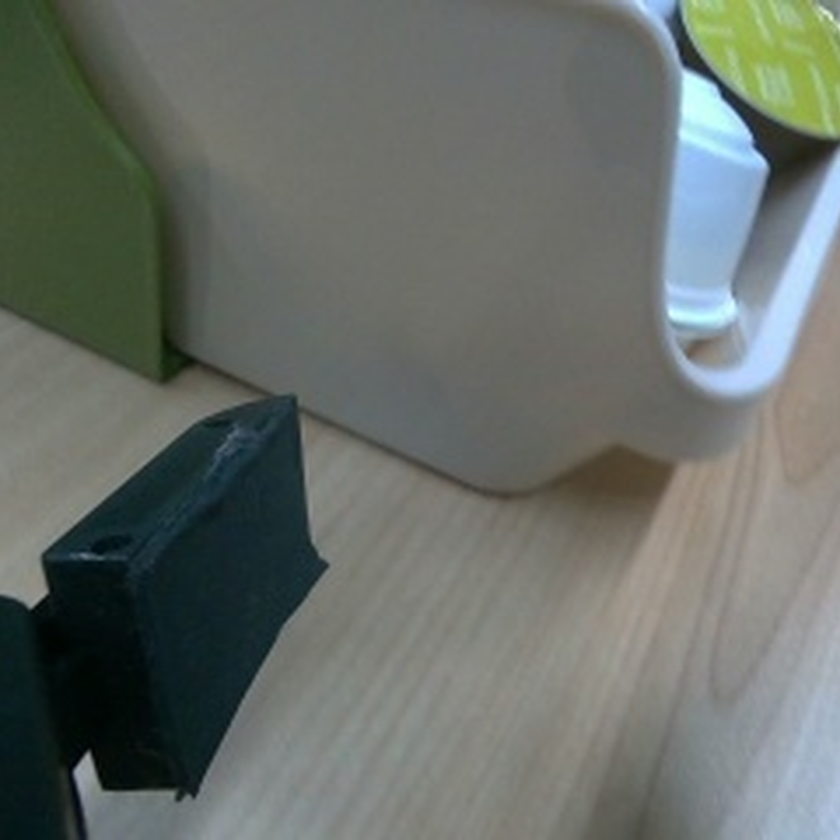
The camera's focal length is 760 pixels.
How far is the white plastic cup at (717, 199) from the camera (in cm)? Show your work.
Actual size ~ 4.0 cm
Endpoints: (703, 336), (727, 106)
Size in pixels = sqrt((727 - 703)**2 + (336 - 106)**2) = 231 px
Distance from the camera = focal length * actual size / size in pixels = 760 * 4.0 / 231 = 13.2 cm
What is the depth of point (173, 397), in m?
0.194
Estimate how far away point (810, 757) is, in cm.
13.8
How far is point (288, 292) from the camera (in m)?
0.153
